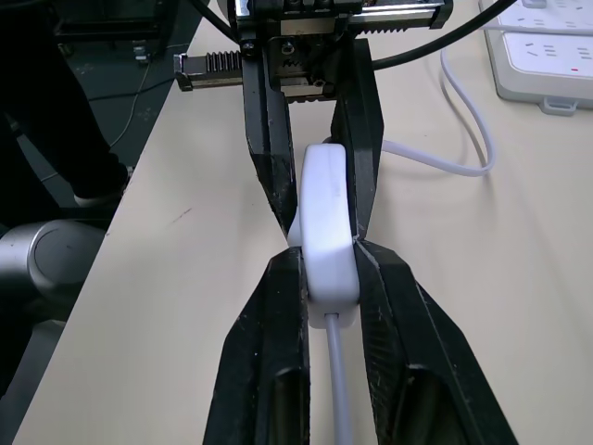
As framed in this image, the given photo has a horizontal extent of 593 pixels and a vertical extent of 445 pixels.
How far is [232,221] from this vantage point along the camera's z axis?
0.729ft

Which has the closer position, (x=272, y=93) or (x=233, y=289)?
(x=272, y=93)

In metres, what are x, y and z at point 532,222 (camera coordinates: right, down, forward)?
(0.149, 0.000, 0.224)

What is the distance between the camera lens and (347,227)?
0.317 ft

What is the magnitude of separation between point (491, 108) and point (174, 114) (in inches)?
9.70

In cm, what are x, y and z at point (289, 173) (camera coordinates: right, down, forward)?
(-0.1, -1.6, 12.0)

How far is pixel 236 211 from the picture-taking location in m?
0.226

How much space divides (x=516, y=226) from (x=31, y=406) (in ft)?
0.906

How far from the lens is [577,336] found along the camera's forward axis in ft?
0.606

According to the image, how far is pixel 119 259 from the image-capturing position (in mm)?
209

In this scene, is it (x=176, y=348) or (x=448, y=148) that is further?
(x=448, y=148)

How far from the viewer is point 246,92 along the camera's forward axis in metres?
0.127

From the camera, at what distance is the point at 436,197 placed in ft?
0.764

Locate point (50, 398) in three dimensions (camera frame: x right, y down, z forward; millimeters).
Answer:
(-113, 82, 168)

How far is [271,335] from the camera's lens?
6.4 cm

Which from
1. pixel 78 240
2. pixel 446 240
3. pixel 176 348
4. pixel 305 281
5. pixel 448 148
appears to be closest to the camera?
pixel 305 281

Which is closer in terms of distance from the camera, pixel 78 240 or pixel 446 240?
pixel 446 240

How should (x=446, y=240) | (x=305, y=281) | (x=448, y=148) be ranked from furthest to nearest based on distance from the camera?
(x=448, y=148) > (x=446, y=240) > (x=305, y=281)

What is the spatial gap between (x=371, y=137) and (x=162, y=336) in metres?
0.140

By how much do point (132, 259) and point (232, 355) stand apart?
167 mm

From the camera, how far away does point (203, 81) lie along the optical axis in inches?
5.69

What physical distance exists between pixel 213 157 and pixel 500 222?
190mm

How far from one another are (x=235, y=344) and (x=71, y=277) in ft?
0.961
